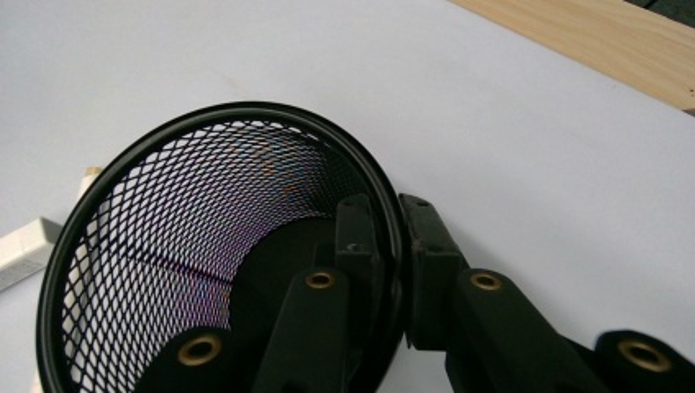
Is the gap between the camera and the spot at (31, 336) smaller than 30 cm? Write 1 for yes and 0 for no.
1
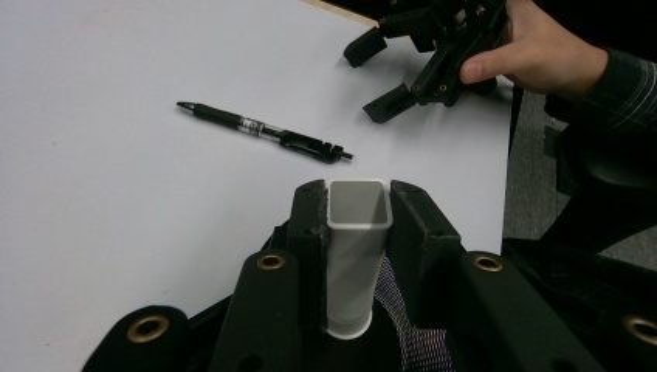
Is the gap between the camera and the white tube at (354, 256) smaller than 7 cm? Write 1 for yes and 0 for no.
0
